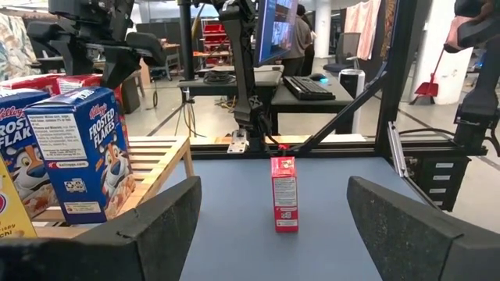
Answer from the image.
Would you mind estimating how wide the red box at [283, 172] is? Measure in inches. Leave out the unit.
1.5
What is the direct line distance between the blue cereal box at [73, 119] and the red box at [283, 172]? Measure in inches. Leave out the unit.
11.7
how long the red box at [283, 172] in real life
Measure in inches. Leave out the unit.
5.2
